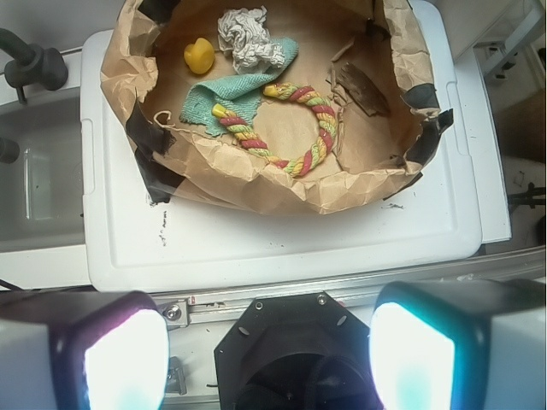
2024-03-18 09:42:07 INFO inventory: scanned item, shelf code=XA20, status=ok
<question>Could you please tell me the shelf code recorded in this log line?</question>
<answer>XA20</answer>
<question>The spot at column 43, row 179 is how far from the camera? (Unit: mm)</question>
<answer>304 millimetres</answer>
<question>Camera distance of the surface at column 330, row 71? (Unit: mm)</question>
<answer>294 millimetres</answer>
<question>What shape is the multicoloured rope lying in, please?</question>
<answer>A curved U or horseshoe shape</answer>
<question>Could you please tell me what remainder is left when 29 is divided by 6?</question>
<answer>5</answer>
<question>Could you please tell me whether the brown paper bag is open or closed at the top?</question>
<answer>The brown paper bag is open at the top.</answer>
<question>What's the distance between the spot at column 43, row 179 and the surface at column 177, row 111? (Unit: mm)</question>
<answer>176 millimetres</answer>
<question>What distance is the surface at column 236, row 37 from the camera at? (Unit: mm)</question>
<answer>264 millimetres</answer>
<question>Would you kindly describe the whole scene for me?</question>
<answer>A brown paper bag with black tape around its rim sits on a white plastic surface, holding a twisted red, yellow and green rope, a teal cloth, a small yellow object, a crumpled white bundle and some brown pieces. A grey basin with a dark tap-like fitting is at the left. Dark gripper parts and two bright, glowing shapes are along the bottom.</answer>
